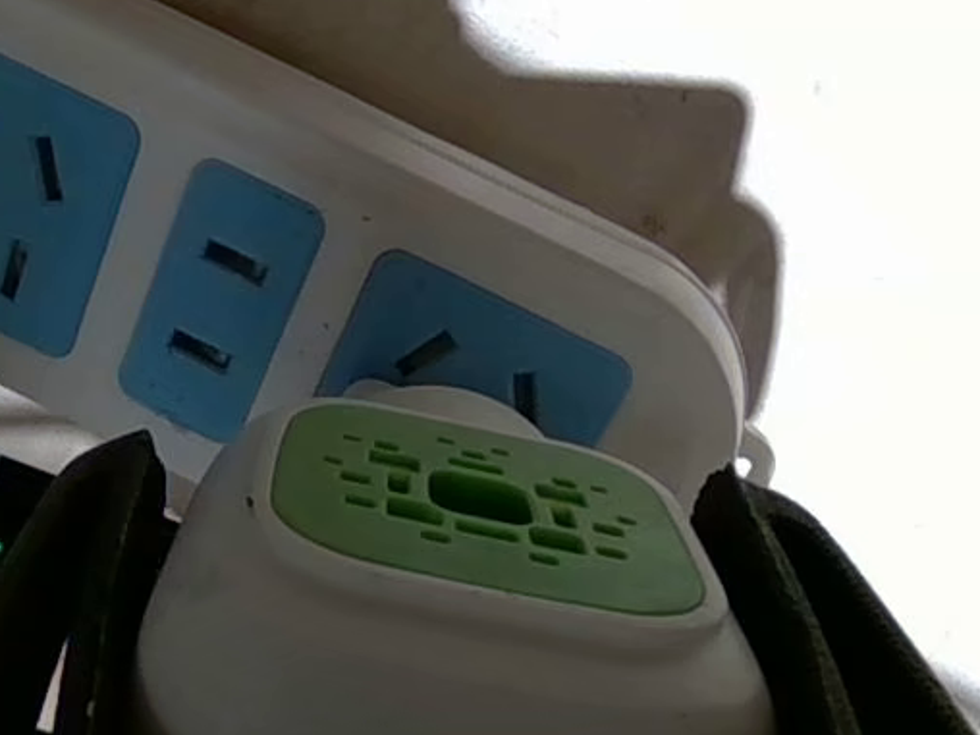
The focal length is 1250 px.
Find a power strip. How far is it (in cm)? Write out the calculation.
Location: (163, 236)
Opposite edges: (19, 392), (198, 24)
Size in the image = √((198 - 19)² + (392 - 24)²) = 409 px
Real size ≈ 6.1 cm
Distance from the camera = focal length × real size / size in the image = 1250 × 6.1 / 409 = 18.6 cm
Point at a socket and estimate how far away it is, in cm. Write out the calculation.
Location: (240, 251)
Opposite edges: (167, 419), (266, 184)
Size in the image = √((266 - 167)² + (419 - 184)²) = 255 px
Real size ≈ 3.9 cm
Distance from the camera = focal length × real size / size in the image = 1250 × 3.9 / 255 = 19.1 cm
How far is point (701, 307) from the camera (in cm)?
17.7
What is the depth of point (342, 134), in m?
0.170
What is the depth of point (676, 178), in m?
0.199
